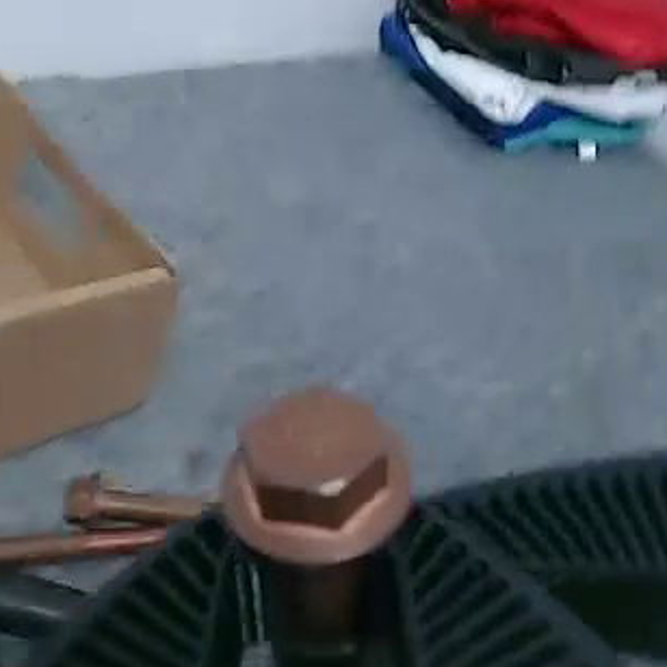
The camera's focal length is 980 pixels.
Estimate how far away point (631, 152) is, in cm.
70.5
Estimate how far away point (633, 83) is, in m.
0.688
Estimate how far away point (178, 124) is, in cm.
55.1
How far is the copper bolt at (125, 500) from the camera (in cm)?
34.1
